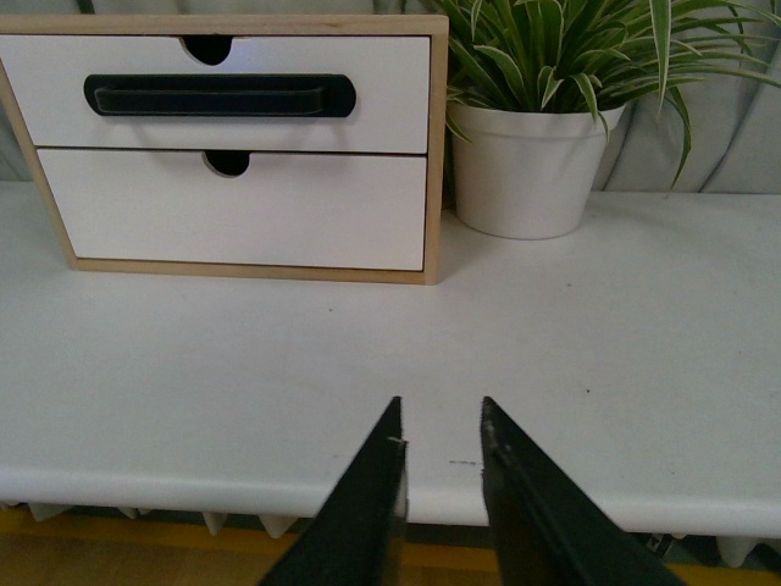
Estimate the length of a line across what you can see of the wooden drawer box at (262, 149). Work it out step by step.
Actual size: about 33.8 cm
Endpoints: (23, 149), (442, 149)
Size in the image = 442 - 23 = 419 px
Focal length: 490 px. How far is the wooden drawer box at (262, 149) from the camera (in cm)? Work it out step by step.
Depth = focal length * actual size / size in the image = 490 * 33.8 / 419 = 39.5 cm
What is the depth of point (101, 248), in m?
0.440
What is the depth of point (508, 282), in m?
0.442
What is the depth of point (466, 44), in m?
0.441
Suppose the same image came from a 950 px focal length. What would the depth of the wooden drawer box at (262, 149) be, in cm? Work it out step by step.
Depth = focal length * actual size / size in the image = 950 * 33.8 / 419 = 76.6 cm
